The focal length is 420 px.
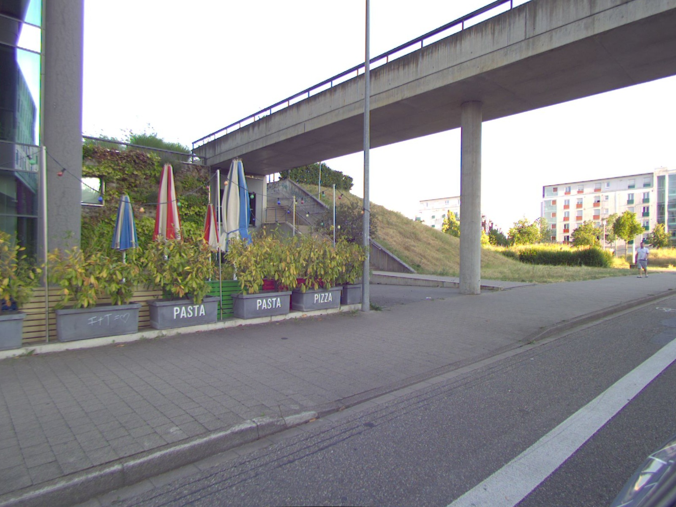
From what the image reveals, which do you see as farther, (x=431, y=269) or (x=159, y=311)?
(x=431, y=269)

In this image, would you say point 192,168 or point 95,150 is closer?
point 95,150

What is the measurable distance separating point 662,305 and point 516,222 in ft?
215

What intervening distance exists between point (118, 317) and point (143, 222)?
47.2 ft

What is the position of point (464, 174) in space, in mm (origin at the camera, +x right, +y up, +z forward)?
(3763, 2271, 12582)

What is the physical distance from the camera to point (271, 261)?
7982 millimetres

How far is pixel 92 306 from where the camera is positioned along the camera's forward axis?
18.4ft

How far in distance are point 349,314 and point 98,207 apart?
14.7 metres

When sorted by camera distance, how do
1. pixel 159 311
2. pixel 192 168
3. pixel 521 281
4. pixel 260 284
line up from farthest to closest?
pixel 192 168 > pixel 521 281 > pixel 260 284 > pixel 159 311

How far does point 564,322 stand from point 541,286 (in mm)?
6704

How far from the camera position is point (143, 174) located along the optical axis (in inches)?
751

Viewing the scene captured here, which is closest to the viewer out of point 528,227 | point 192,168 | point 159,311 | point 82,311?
point 82,311

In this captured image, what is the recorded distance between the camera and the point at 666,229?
237 feet

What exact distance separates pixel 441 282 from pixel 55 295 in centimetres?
1220

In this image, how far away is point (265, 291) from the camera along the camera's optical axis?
7965 mm

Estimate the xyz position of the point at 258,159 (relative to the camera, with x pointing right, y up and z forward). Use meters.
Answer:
(-3.91, 4.42, 20.34)

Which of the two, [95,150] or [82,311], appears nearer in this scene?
[82,311]

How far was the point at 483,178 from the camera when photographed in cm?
1260

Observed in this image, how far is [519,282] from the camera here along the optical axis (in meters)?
15.5

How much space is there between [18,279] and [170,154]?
15.9 metres

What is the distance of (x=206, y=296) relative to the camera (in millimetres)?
6723

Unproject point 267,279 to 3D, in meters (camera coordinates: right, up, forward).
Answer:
(-1.37, -0.49, 8.10)

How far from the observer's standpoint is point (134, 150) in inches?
737
